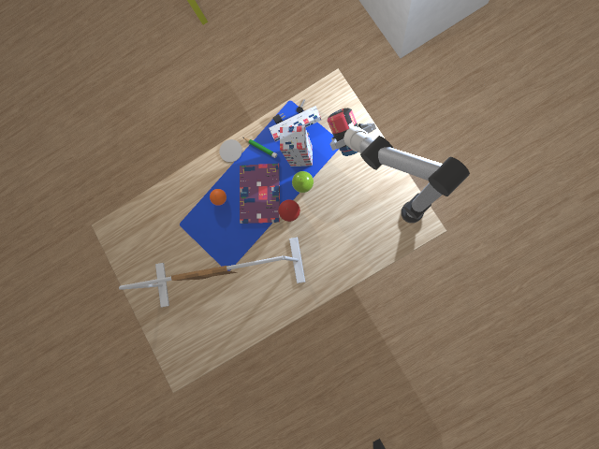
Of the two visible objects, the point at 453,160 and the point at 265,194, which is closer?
the point at 453,160

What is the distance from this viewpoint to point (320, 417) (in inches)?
82.60

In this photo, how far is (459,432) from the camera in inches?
78.47

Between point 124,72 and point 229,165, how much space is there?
150.6cm

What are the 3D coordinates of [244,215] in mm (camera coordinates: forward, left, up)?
(1449, 198, 32)

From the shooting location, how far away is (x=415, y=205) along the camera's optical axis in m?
1.160

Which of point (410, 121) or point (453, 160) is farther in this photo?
point (410, 121)

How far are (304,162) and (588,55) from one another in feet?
5.887

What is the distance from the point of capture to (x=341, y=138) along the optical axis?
1185 millimetres

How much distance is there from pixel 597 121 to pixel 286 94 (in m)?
1.649

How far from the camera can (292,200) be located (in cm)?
138.9

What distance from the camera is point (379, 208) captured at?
54.90 inches

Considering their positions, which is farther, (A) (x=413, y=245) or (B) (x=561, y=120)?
(B) (x=561, y=120)

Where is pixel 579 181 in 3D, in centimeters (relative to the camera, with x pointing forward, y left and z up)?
(204.5, -143.2, 22.2)

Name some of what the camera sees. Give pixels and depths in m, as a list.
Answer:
- box [296,146]: 1.243 m
- book [259,193]: 1.451 m
- coaster [230,151]: 1.493 m

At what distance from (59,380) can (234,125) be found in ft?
5.925

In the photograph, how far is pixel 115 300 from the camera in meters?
2.342

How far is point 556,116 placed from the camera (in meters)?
2.098
